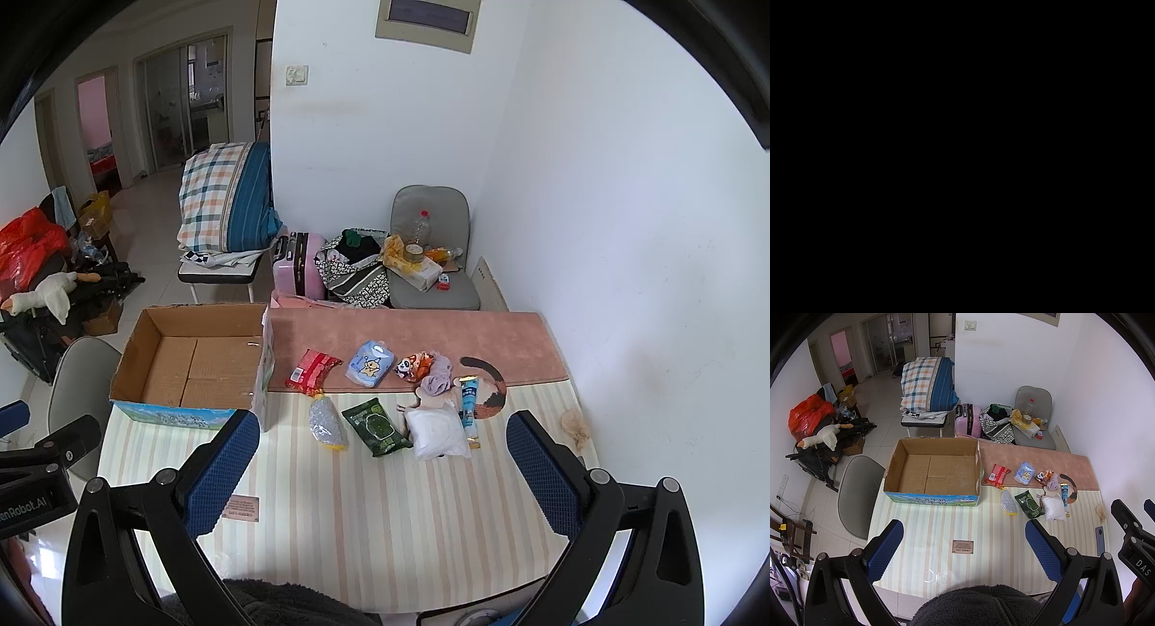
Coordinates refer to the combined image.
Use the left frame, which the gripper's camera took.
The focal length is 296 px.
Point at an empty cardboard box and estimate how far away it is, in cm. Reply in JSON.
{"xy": [197, 361], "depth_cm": 61.1}
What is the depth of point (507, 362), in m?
0.750
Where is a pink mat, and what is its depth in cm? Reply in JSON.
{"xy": [433, 332], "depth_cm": 77.2}
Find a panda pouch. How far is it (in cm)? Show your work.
Position in the image: (414, 367)
Edges: (402, 377), (431, 354)
Size in pixels = √((431 - 402)² + (377 - 354)²) = 37 px
Physical size ≈ 8.7 cm
Distance = focal length × physical size / size in pixels = 296 × 8.7 / 37 = 69.6 cm
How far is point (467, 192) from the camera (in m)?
1.284
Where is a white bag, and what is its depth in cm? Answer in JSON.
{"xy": [439, 433], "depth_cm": 57.4}
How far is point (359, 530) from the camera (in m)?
0.447
